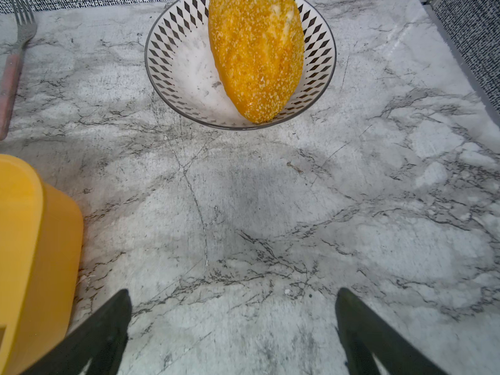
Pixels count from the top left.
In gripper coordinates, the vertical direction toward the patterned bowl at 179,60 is up.
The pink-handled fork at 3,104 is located 35cm from the end effector's fingertips.
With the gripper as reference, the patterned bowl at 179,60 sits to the left.
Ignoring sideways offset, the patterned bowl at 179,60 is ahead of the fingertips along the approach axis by 24cm.
